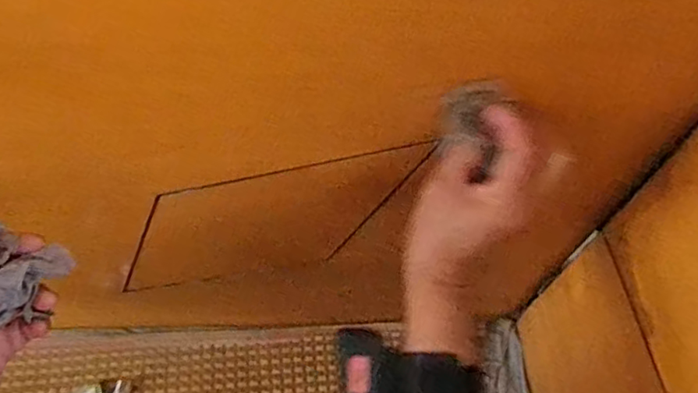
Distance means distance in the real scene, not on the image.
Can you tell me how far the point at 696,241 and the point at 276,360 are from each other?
48.6 centimetres

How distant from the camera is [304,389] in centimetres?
73.2

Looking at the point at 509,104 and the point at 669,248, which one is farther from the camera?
the point at 669,248

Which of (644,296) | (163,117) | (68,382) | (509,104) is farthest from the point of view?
(68,382)

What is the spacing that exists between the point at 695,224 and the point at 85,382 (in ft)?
2.186

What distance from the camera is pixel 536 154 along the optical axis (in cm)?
37.8

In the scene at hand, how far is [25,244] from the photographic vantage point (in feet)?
1.183

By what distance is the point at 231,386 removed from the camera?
0.725 m

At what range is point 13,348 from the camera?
375 mm

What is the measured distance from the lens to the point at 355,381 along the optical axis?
1.327 ft

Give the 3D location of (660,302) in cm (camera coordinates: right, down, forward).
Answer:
(24.9, 8.4, 49.4)

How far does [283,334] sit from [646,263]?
0.436m

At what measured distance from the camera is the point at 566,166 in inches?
14.84

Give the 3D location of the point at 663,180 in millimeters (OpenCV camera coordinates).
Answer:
(243, -13, 476)

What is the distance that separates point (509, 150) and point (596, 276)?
0.264 meters

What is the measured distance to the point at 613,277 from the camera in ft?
1.823

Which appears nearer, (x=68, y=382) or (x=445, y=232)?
(x=445, y=232)

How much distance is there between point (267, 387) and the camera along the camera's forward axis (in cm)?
73.0

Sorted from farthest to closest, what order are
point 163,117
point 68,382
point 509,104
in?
point 68,382, point 163,117, point 509,104

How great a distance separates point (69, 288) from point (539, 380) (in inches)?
23.26

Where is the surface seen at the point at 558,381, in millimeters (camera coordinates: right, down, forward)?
(231, 205, 677)

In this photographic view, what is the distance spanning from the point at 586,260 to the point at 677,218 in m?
0.144

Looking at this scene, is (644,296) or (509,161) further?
(644,296)
